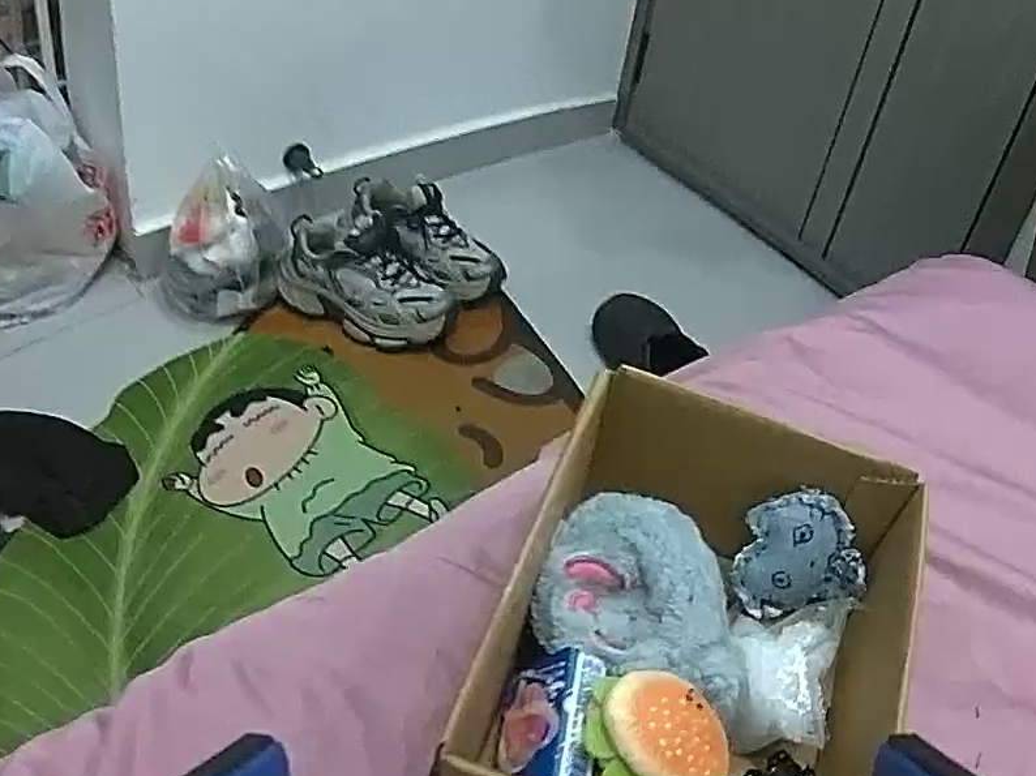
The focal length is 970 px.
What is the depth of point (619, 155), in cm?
161.6
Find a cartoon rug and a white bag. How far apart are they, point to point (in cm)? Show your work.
Cartoon rug: at (244, 481), depth: about 101.9 cm
White bag: at (786, 677), depth: about 38.2 cm
Gap in the image plane: about 46.2 cm
Depth gap = 101.9 - 38.2 = 63.7 cm
Straight-line distance = sqrt(gap in the image plane^2 + depth gap^2) = sqrt(46.2^2 + 63.7^2) = 78.7 cm
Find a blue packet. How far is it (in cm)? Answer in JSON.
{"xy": [551, 710], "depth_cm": 35.1}
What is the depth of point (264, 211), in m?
1.140
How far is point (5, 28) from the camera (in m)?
1.198
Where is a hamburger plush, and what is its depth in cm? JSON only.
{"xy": [662, 729], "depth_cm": 33.7}
